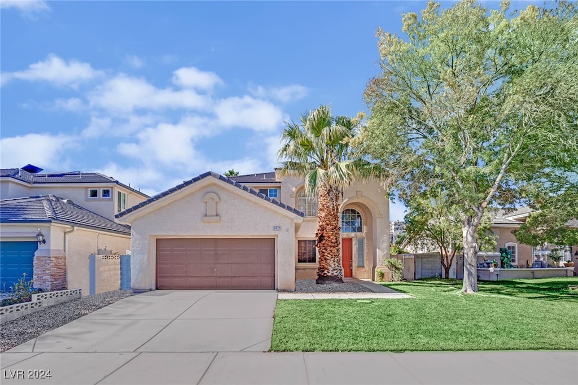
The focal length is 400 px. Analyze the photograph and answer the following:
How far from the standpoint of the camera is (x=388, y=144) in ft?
54.3

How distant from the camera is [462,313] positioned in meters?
11.7

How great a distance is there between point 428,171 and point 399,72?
4402 millimetres

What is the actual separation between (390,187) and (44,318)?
13735 mm

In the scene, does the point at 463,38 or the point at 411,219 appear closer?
the point at 463,38

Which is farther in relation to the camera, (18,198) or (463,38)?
(18,198)

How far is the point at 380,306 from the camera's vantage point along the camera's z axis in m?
12.4

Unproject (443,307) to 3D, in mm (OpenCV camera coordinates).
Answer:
(4761, 3547, 12406)

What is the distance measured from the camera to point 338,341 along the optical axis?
28.2 ft

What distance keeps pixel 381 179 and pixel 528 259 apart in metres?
15.6

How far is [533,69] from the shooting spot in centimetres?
1399

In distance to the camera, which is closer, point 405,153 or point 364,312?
point 364,312

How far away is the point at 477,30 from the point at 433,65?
198 centimetres

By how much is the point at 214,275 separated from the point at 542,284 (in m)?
16.3

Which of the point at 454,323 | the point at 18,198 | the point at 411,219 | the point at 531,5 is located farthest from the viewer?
the point at 411,219

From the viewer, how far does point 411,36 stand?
17328mm

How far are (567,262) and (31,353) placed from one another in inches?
1158

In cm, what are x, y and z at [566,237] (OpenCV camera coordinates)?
(1105, 181, 1608)

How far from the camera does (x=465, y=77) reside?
15.2m

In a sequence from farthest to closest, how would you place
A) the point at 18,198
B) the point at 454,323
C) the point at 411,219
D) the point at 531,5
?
the point at 411,219
the point at 18,198
the point at 531,5
the point at 454,323

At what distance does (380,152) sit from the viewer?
55.7 ft

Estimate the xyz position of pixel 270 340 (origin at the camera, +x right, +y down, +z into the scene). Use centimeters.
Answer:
(-40, 322, 880)

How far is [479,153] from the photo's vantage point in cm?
1605
